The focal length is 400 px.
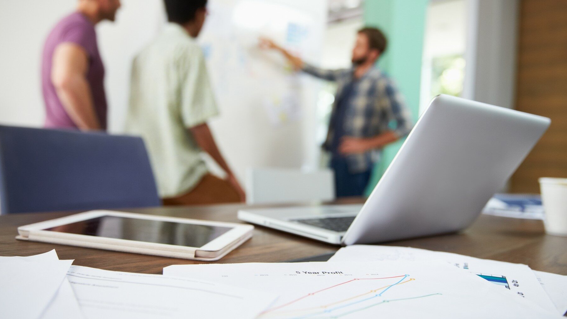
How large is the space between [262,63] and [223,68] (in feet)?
1.09

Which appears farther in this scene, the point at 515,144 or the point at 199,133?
the point at 199,133

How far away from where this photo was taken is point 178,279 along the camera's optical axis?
366 mm

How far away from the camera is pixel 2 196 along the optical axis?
3.00ft

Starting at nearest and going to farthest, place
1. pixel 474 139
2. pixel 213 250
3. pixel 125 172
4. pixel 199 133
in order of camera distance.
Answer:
pixel 213 250 < pixel 474 139 < pixel 125 172 < pixel 199 133

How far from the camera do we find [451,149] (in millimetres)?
561

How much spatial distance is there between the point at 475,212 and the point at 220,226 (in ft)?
1.60

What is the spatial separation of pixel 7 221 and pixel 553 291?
802mm

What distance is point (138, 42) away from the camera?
2.01 metres

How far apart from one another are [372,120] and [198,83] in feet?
4.22

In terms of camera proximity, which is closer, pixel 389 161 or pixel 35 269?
pixel 35 269

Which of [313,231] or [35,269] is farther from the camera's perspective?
[313,231]

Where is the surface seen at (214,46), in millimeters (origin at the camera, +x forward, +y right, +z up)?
(2338, -407, 667)

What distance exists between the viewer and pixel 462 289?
1.24 ft

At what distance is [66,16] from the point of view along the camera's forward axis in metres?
1.75

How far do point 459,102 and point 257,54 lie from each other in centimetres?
222

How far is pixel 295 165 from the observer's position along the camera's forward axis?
292cm

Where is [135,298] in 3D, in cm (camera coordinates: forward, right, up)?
(32, -12, -11)

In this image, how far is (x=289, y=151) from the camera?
112 inches

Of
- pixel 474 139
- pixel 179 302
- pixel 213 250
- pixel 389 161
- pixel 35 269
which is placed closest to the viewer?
pixel 179 302

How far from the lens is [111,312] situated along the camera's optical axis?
30 cm

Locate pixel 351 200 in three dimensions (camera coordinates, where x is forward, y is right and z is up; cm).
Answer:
(135, 23, -14)

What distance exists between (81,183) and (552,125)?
164 inches
